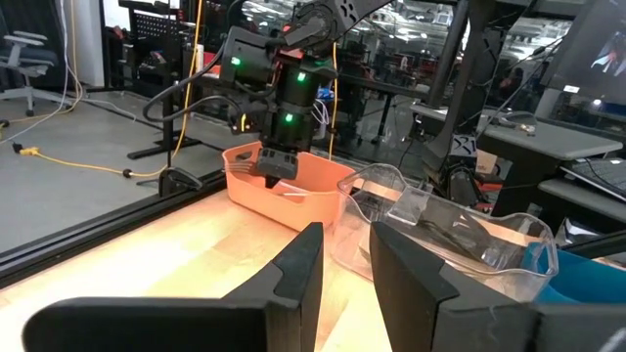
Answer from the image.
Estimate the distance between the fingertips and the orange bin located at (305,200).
roughly 34.3 centimeters

